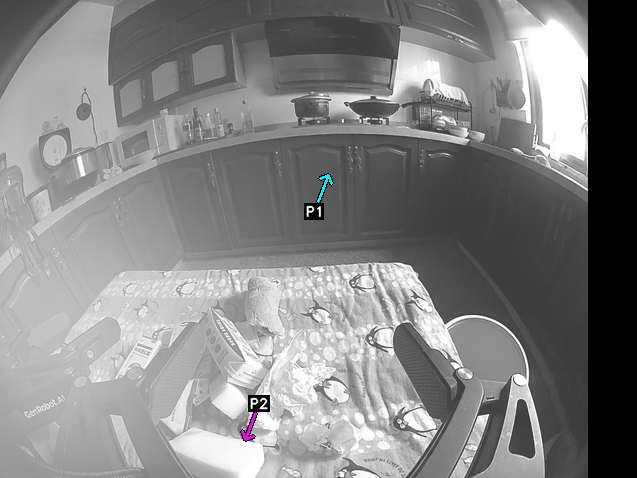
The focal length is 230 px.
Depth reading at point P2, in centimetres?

Approximately 21.1 cm.

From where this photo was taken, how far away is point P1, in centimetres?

I'd say 122.0 cm.

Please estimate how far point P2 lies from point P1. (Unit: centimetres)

Looks like 125.7 cm.

